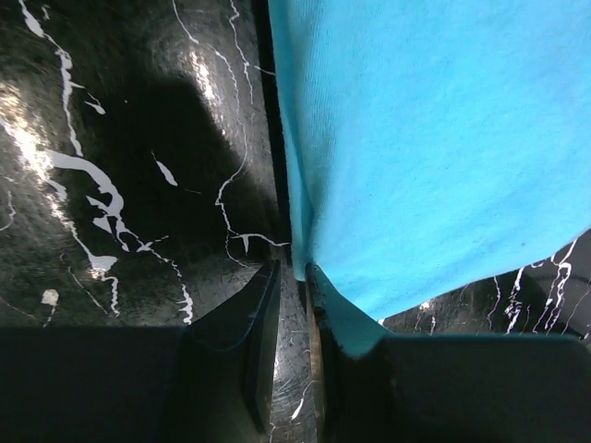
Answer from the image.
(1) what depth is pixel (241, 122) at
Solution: 12.2cm.
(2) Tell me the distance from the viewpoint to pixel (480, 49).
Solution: 12.0cm.
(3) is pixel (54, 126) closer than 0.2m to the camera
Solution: Yes.
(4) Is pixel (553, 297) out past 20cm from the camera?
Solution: Yes.
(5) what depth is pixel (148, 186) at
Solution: 12.0cm.
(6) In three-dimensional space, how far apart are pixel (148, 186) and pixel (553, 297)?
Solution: 32.4cm.
